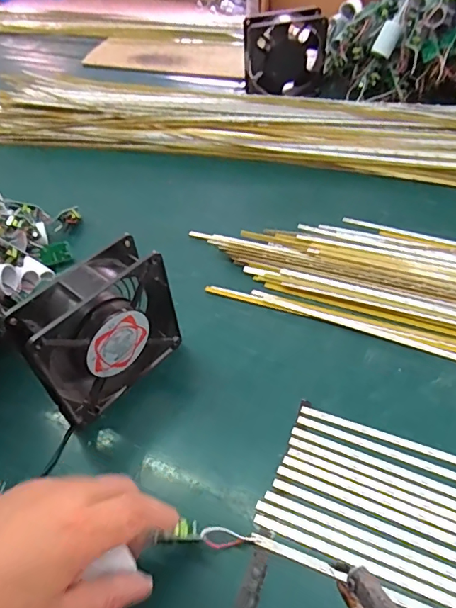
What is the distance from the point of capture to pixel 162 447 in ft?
1.259

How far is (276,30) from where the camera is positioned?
699mm

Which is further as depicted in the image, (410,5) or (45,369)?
(410,5)

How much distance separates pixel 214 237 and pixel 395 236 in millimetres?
204

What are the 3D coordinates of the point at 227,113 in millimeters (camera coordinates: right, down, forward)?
(-1, -281, 694)

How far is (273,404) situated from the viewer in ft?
1.312

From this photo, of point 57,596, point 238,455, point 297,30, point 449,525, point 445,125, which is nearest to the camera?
point 57,596

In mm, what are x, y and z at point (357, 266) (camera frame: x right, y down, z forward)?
(132, -39, 480)

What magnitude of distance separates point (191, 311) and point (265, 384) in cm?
11.1

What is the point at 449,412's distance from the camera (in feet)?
1.259

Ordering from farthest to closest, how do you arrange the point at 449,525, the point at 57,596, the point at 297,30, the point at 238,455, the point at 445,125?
the point at 297,30
the point at 445,125
the point at 238,455
the point at 449,525
the point at 57,596

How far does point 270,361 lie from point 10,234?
0.996 feet

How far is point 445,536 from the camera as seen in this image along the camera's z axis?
31.8cm

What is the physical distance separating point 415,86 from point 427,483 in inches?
24.28

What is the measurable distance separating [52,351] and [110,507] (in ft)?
0.442

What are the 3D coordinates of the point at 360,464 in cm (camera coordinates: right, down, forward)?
(10.1, 12.3, 35.9)

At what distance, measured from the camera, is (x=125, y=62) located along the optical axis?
0.928 m

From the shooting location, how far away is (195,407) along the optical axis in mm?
407

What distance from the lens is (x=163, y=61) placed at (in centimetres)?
93.1

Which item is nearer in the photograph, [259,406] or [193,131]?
[259,406]

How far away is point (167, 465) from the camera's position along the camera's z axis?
1.212 ft

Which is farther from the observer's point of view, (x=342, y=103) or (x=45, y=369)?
(x=342, y=103)

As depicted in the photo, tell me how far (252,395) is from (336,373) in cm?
7.7
